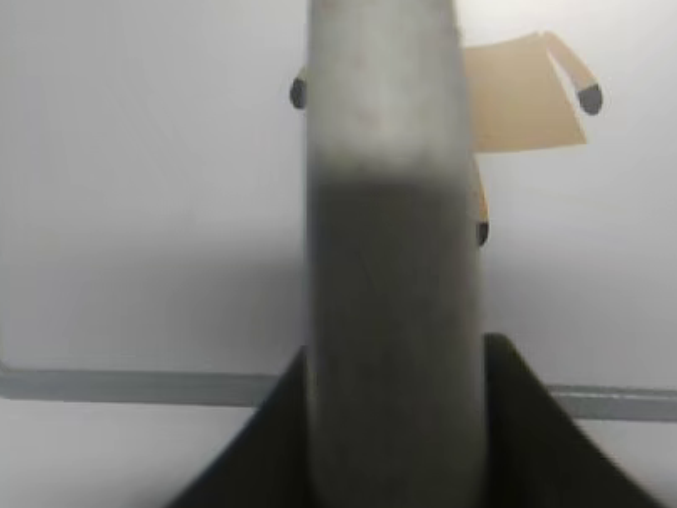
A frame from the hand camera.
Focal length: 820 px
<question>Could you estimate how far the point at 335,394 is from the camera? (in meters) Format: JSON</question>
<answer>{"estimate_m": 0.083}</answer>
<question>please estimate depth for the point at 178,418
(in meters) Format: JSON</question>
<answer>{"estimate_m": 0.209}</answer>
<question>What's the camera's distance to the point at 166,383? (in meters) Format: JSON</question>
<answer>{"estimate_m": 0.203}</answer>
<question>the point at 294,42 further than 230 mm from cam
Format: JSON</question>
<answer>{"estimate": false}</answer>
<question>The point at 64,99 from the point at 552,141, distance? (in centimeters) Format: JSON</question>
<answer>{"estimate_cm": 10.9}</answer>
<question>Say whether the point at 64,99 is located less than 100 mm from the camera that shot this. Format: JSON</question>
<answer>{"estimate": false}</answer>
